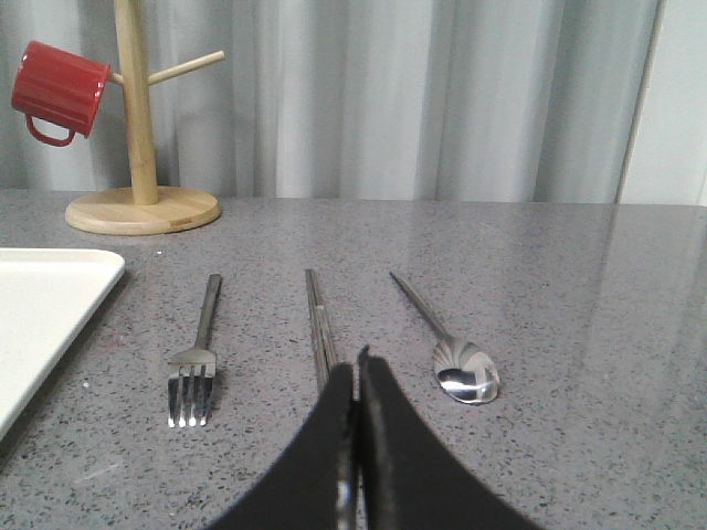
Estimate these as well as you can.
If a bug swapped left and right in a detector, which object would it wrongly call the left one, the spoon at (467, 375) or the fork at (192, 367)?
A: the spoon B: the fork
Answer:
A
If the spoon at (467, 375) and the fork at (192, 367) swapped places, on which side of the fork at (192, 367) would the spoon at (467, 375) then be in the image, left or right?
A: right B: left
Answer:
B
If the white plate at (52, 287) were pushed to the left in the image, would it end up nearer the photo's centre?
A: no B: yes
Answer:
A
